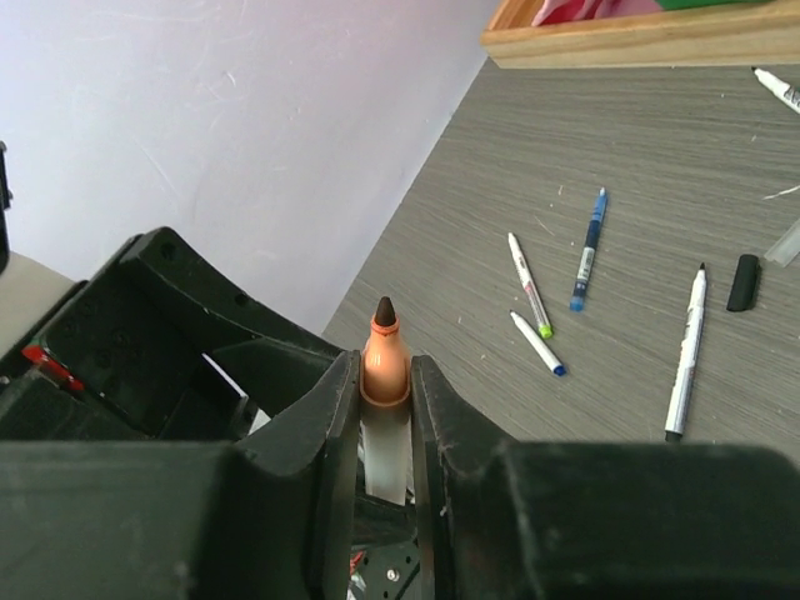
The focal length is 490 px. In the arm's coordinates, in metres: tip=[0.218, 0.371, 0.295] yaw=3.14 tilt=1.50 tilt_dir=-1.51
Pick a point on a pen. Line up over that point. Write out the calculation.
Pen: at (523, 271)
Spot straight below the gripper: (691, 508)
Offset right in the image ≈ -0.076 m
Offset up in the image ≈ 0.227 m
Image right, in the arm's axes = (cos(yaw), sin(yaw)) = (cos(3.14), sin(3.14)) = (-1.000, 0.002)
Image up, in the arm's axes = (-sin(yaw), cos(yaw)) = (-0.002, -1.000)
Move = offset right × image right + offset up × image up = -0.076 × (-1.000, 0.002) + 0.227 × (-0.002, -1.000) = (0.076, -0.227) m
Target = tip + move = (0.218, 0.371) + (0.076, -0.227) = (0.294, 0.144) m
Distance to move = √(0.076² + (-0.227)²) = 0.239 m
Lined up already (within 0.02 m)? 0.239 ≥ 0.02, so no
